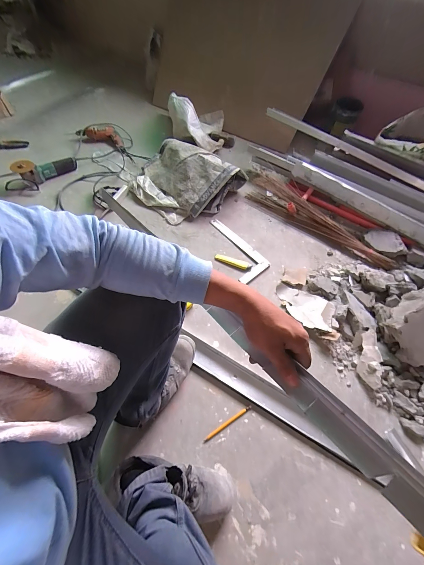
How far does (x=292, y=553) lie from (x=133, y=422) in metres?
0.479

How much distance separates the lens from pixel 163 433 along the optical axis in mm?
705

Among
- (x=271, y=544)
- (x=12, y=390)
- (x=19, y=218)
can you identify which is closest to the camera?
(x=12, y=390)

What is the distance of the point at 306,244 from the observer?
1116 mm

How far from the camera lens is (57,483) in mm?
303

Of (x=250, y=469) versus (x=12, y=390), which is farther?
(x=250, y=469)

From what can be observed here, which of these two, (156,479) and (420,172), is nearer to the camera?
(156,479)

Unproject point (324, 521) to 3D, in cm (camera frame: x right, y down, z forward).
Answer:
(27.7, 59.0, 61.9)

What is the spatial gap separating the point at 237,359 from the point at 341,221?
34.20 inches

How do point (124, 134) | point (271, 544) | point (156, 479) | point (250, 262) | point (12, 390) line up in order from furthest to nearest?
1. point (124, 134)
2. point (250, 262)
3. point (271, 544)
4. point (156, 479)
5. point (12, 390)

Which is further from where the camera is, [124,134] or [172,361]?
[124,134]

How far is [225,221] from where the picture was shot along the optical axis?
118.3cm

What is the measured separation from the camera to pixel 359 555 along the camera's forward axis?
0.579 meters

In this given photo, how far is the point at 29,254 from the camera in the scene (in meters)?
0.265

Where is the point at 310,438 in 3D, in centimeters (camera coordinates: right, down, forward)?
(27.7, 43.7, 70.5)

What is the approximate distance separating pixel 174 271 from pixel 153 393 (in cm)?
38.5

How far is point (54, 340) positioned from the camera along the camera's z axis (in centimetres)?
28.9

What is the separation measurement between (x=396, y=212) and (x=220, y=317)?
105.8 cm

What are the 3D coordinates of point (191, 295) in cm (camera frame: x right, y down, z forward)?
(-3.0, 1.9, 36.8)

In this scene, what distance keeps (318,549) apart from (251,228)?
1044 mm

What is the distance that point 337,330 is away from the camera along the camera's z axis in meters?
0.867

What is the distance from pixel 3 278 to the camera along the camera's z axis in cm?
25.3

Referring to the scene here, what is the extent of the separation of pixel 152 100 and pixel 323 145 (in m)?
1.224
